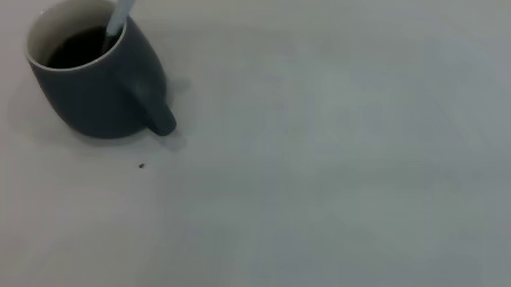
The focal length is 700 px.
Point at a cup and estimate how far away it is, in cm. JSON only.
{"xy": [99, 78], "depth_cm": 54.2}
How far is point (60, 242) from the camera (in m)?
0.554
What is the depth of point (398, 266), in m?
0.525
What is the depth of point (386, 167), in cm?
57.0
